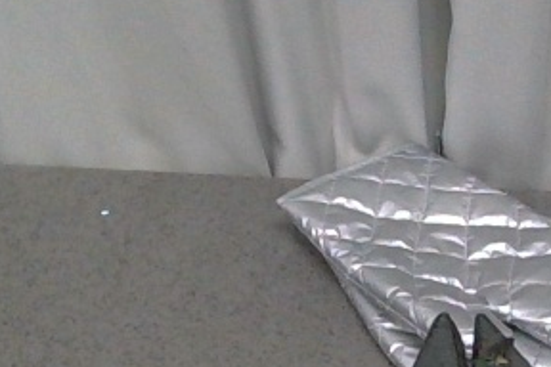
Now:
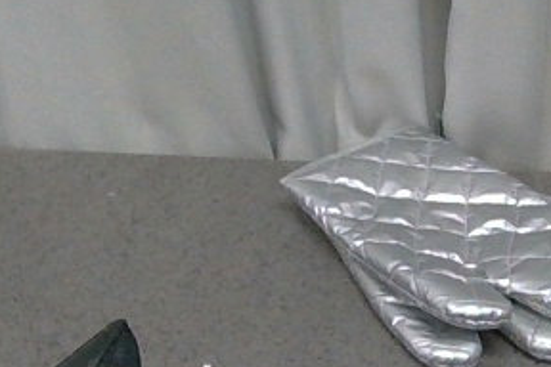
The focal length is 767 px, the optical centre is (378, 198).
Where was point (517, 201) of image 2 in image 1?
[518, 223]
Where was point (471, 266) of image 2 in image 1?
[471, 292]
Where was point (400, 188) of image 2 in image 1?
[399, 209]
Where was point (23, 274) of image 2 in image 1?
[14, 295]
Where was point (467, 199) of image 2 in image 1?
[467, 221]
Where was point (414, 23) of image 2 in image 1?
[414, 41]
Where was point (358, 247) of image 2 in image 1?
[356, 271]
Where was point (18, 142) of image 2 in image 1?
[11, 157]
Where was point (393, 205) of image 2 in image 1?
[391, 227]
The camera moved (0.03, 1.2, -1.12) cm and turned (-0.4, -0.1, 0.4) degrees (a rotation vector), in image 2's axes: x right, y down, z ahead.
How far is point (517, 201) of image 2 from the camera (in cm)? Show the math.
In image 1: (518, 223)
Lens distortion: small
Corrected for the turn = (518, 223) rotated by (0.4, 0.1, -0.4) degrees = (520, 217)
Parallax in y = 217 − 201 = 16 px
Pixels from centre = 217 − 198 = 19 px
Depth = (focal length × move down − pixels from centre × move ahead) ÷ parallax = (767 × 1.2 − 19 × (-1.12)) ÷ 16 = (920.4 − (-21.28)) ÷ 16 = 941.68 ÷ 16 = 58.9 cm
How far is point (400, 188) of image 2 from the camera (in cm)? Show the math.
In image 1: (399, 209)
Lens distortion: small
Corrected for the turn = (399, 209) rotated by (0.4, 0.1, -0.4) degrees = (400, 203)
Parallax in y = 203 − 188 = 15 px
Pixels from centre = 203 − 198 = 5 px
Depth = (focal length × move down − pixels from centre × move ahead) ÷ parallax = (767 × 1.2 − 5 × (-1.12)) ÷ 15 = (920.4 − (-5.6)) ÷ 15 = 926 ÷ 15 = 61.7 cm
